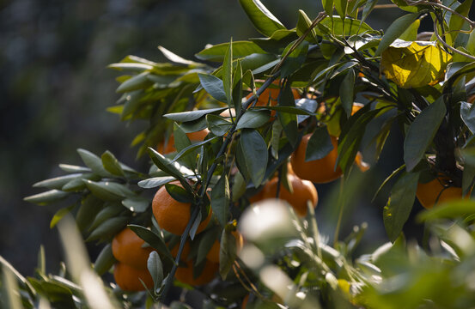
Please tell me the depth of the yellow leaf at (414, 63) as seen from the camera. Report lengths in mm. Format: JSON
Answer:
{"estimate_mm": 759}
What depth would a depth sensor at the camera report for the spot at pixel (259, 15)? Report lengths in mm. Format: JSON
Answer:
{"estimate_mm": 794}
Judging from the image, how far is the green leaf at (423, 133) from the orange fruit at (173, 212)? Report lengths in mm. Format: JSON
Answer:
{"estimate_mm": 284}
How far would I have to move to get from the spot at pixel (161, 101) to the yellow leaf at (414, 63) in a straight line? Report lengths in mm. Format: JSON
Answer:
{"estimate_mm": 445}
How far is the spot at pixel (259, 15) located from the spot at pixel (233, 81)? Report lengths in mm. Format: JSON
Answer:
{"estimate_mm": 93}
400 millimeters: is the orange fruit at (173, 212) farther than that from the camera? Format: JSON
Answer:
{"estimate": true}
